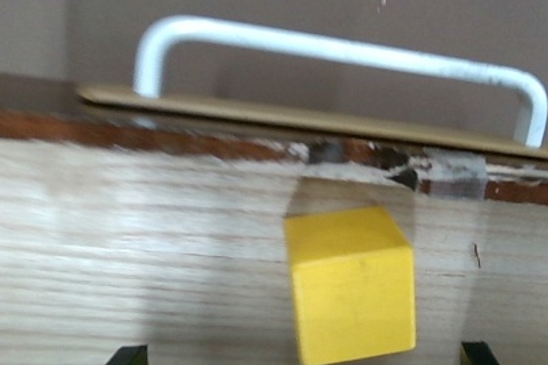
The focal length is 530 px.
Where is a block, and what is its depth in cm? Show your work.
Position in the image: (352, 285)
Opposite edges: (345, 209), (363, 359)
Span in pixels = √((363 − 345)² + (359 − 209)²) = 151 px
True span ≈ 6.2 cm
Depth = focal length × true span ÷ span in pixels = 530 × 6.2 ÷ 151 = 21.8 cm
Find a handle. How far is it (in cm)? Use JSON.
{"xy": [338, 56], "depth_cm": 19.7}
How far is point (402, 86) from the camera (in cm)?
36.1
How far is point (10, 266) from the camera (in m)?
0.224
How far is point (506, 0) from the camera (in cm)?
35.2
